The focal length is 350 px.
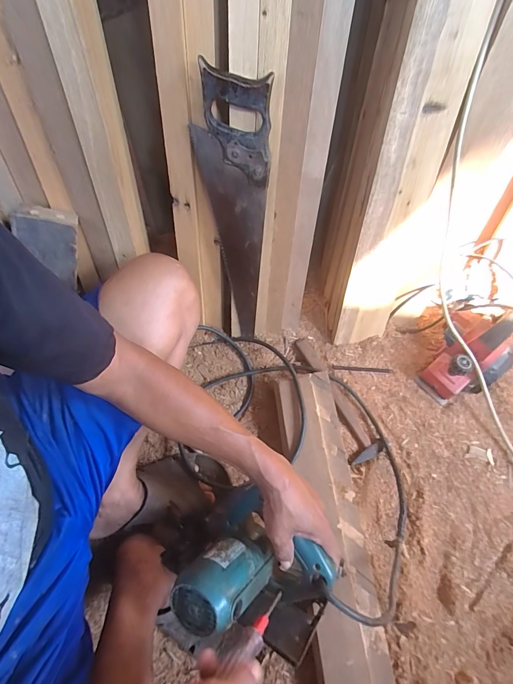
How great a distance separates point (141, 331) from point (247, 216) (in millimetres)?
258

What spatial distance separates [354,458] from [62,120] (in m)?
0.71

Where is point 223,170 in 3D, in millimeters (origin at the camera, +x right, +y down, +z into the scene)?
(-48, -252, 520)

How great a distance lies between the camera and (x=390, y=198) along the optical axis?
603 mm

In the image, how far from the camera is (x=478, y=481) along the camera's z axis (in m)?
0.69

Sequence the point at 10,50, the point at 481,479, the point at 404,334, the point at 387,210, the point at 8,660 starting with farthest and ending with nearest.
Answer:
the point at 404,334
the point at 481,479
the point at 387,210
the point at 10,50
the point at 8,660

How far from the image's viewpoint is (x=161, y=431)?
43.0cm

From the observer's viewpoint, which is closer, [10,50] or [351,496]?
[10,50]

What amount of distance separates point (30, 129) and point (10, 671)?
1.940 feet

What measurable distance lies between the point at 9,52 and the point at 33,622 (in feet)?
1.99

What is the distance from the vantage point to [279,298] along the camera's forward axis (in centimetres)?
72.4

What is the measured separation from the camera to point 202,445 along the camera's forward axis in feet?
1.43

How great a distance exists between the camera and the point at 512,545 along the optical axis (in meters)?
0.64

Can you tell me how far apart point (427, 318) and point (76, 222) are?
762mm

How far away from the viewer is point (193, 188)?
1.787 ft

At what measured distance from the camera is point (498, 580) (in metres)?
0.62

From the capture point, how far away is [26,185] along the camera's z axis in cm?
49.2

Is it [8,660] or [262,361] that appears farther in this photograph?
[262,361]

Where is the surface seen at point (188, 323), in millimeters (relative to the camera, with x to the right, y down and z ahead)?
(-99, -26, 518)

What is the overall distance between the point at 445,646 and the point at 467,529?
0.19 meters

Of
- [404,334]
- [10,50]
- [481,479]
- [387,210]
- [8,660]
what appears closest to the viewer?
[8,660]

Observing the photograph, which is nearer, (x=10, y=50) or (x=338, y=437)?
(x=10, y=50)

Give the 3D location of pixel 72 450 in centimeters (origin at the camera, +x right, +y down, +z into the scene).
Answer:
(-23.4, 13.9, 45.1)
